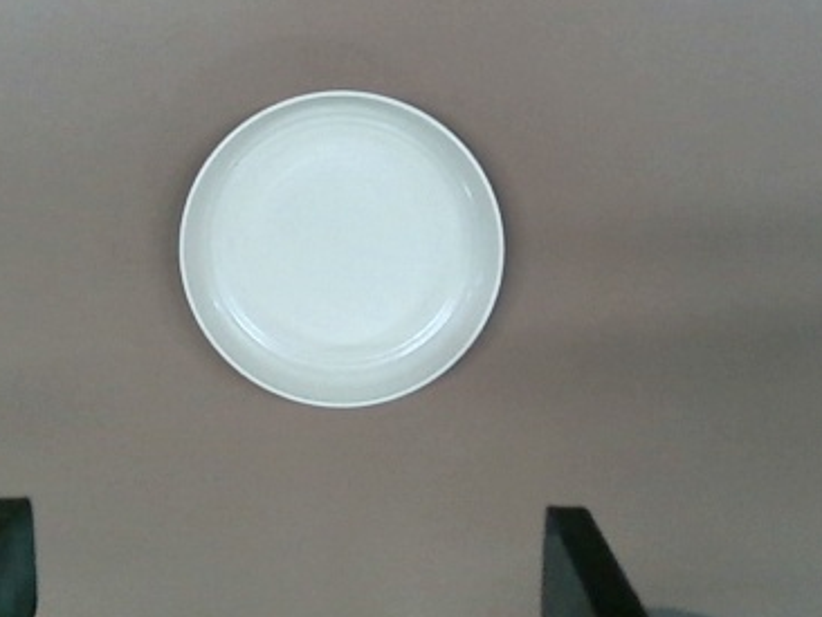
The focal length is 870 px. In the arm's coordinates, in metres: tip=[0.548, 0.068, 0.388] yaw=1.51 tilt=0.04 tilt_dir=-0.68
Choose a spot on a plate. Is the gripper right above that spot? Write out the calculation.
Plate: pixel (340, 236)
Where the gripper would land: (346, 208)
Gap right in the picture ≈ -0.005 m
Gap up in the picture ≈ -0.018 m
Picture right, in the arm's axes = (cos(yaw), sin(yaw)) = (cos(1.51), sin(1.51)) = (0.061, 0.998)
Picture up, in the arm's axes = (-sin(yaw), cos(yaw)) = (-0.998, 0.061)
Move = gap right * picture right + gap up * picture up = -0.005 * (0.061, 0.998) + (-0.018) * (-0.998, 0.061) = (0.018, -0.006) m
Target = tip + move = (0.548, 0.068) + (0.018, -0.006) = (0.566, 0.062) m
Length of the move = sqrt(0.018^2 + (-0.006)^2) = 0.019 m
Lined up (within 0.02 m)? 0.019 < 0.02, so yes
